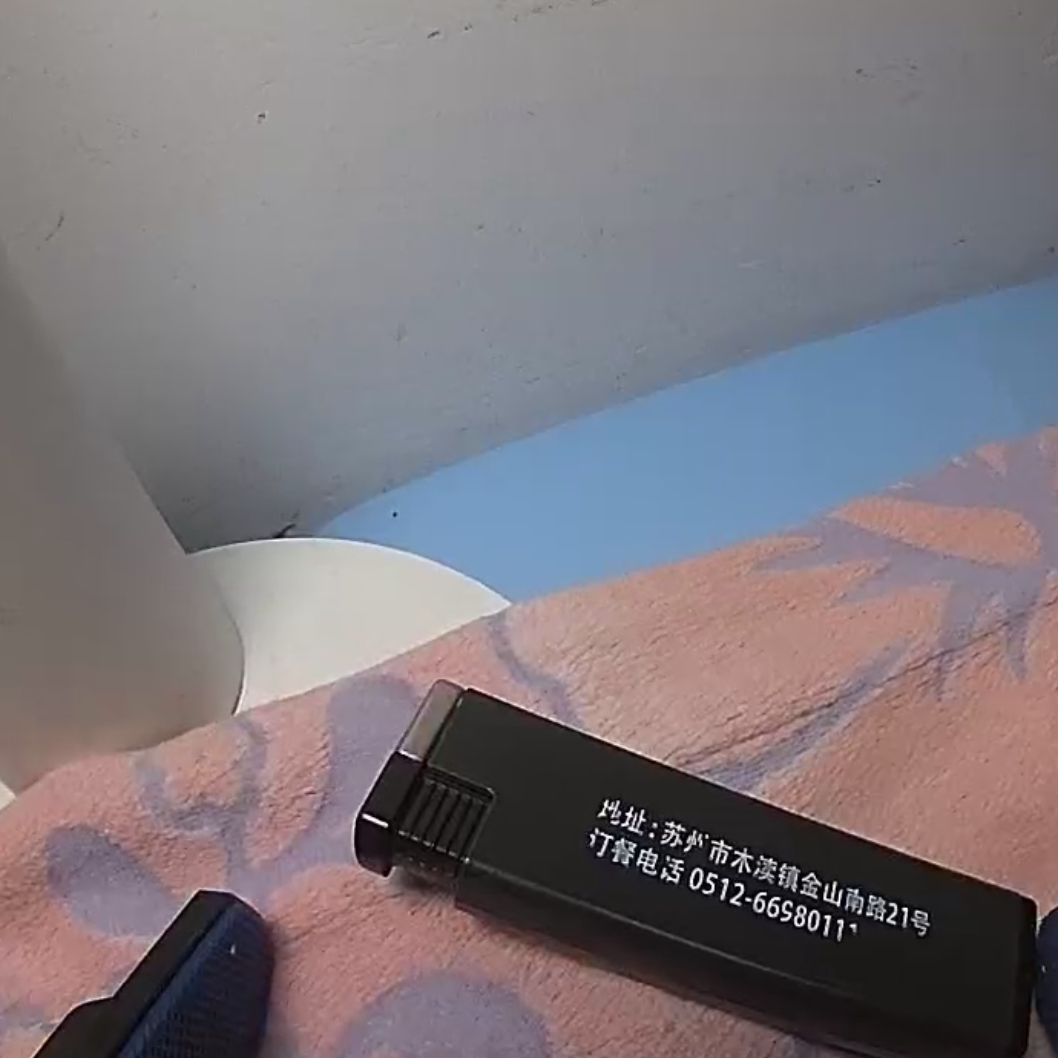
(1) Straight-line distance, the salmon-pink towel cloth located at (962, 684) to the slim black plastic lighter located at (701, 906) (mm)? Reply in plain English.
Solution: Approximately 50 millimeters.
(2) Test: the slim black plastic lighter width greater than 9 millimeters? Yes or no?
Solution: yes
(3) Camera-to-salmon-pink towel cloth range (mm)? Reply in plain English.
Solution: About 118 millimeters from the camera.
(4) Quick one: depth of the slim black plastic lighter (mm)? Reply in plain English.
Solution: 91 millimeters, roughly.
